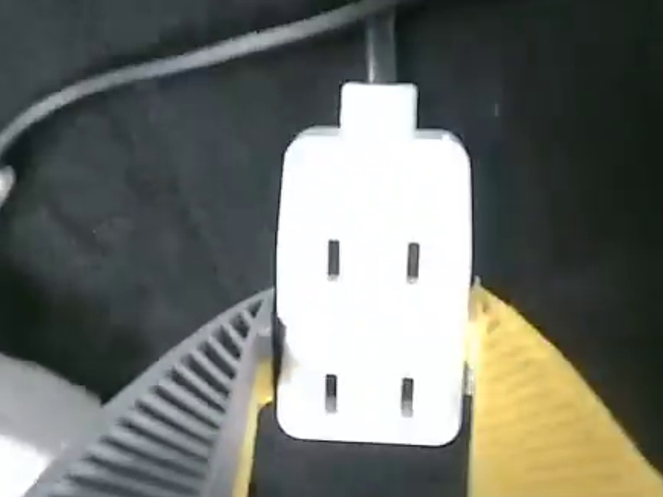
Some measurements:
For this image, determine the depth of the spot at x=620, y=484. Report lengths in cm. A rough figure will do. 9
What's the straight distance from the spot at x=52, y=161 over to the spot at x=620, y=484? Report lengths in cm. A rough figure will do. 11
Estimate depth: the spot at x=203, y=239. Report lengths in cm. A rough figure will do. 14
Estimate the distance between the camera and the spot at x=116, y=5. Report lengths in cm. A rough figure will do. 12
